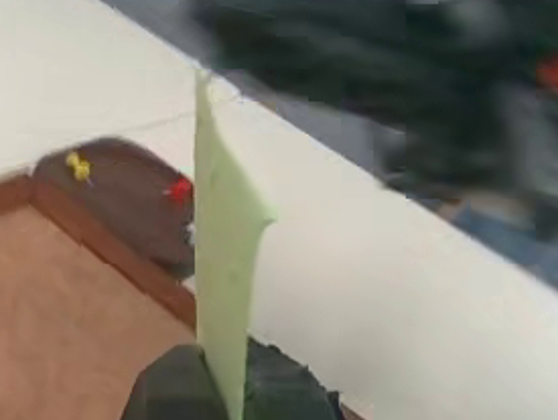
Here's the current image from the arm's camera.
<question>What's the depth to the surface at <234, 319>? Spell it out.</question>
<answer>eight centimetres</answer>
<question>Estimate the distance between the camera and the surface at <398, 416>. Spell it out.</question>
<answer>thirty-eight centimetres</answer>
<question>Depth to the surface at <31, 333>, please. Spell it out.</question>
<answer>twenty-six centimetres</answer>
